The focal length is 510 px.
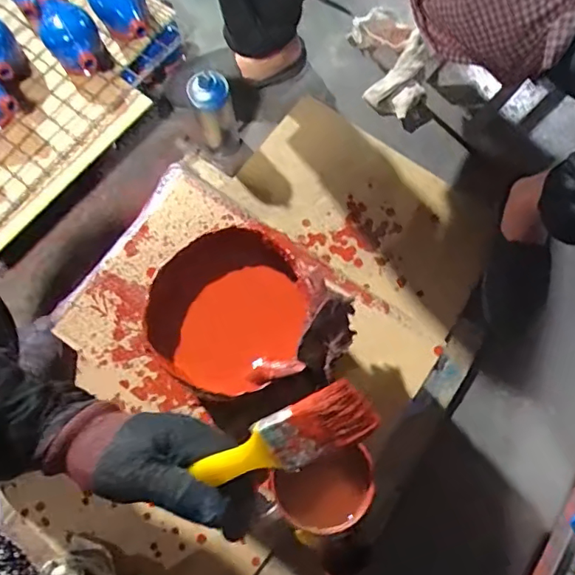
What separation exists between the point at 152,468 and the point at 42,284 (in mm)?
657

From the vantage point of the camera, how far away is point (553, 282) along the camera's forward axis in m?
0.826

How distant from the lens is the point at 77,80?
84.1cm

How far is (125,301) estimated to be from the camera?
24.21 inches

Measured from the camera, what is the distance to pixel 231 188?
0.876 metres

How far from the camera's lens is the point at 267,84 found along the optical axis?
3.107 feet

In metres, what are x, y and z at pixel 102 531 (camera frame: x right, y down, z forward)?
(-0.269, 0.354, 0.748)

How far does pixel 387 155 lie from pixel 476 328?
0.333m

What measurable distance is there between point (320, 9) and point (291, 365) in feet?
2.769

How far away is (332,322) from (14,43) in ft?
2.506

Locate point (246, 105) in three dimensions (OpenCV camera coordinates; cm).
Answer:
(-8.1, -36.0, 100.6)

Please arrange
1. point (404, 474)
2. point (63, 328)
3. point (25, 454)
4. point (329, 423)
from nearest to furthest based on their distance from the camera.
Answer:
point (329, 423), point (25, 454), point (63, 328), point (404, 474)

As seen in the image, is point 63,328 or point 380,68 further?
point 380,68

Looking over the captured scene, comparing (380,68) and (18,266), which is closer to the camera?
(18,266)

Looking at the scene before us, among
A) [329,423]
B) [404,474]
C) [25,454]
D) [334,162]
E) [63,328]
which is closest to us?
[329,423]

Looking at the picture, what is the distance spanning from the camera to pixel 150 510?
74.9cm

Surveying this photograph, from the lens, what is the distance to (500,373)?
0.885 metres

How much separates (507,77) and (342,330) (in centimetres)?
46.4

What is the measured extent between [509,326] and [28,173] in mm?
826

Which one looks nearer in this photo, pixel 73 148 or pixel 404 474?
pixel 404 474

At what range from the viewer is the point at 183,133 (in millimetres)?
913

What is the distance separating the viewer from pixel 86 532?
29.41 inches

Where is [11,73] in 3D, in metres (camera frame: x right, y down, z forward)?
(-0.432, -0.335, 0.804)
